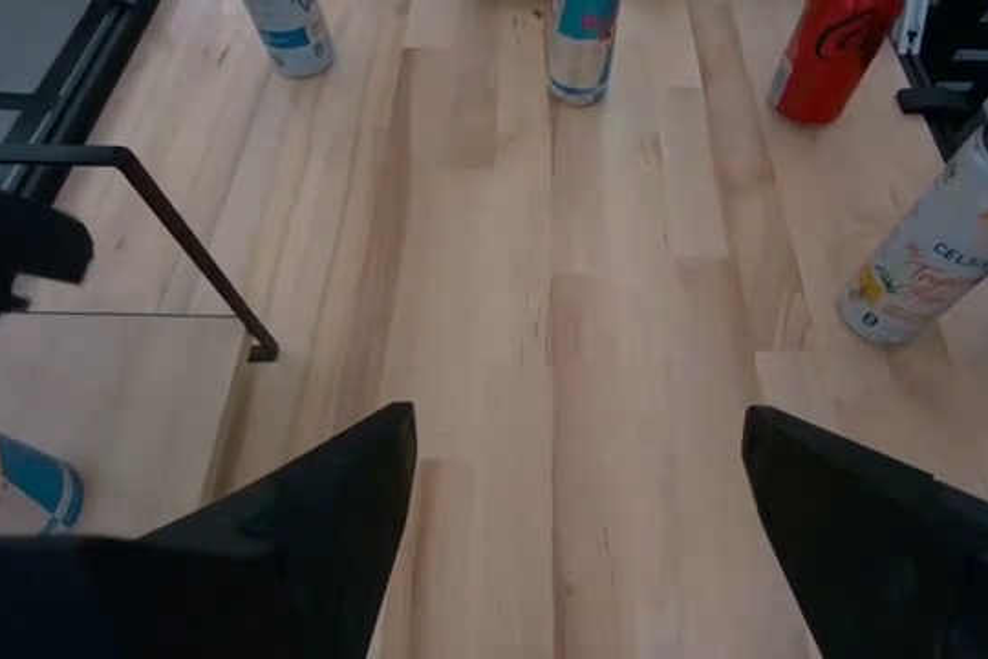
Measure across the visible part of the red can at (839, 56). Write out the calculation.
Physical size ≈ 6.3 cm
Edge pixels: (794, 34), (865, 69)
Size in pixels = √((865 − 794)² + (69 − 34)²) = 79 px
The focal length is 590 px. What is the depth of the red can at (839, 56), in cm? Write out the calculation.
Distance from the camera = focal length × physical size / size in pixels = 590 × 6.3 / 79 = 47.1 cm
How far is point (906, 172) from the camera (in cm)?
49.8
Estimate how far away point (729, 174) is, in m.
0.489
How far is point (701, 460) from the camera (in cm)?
37.2
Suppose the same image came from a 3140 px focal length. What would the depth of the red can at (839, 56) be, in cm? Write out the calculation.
Distance from the camera = focal length × physical size / size in pixels = 3140 × 6.3 / 79 = 250.4 cm
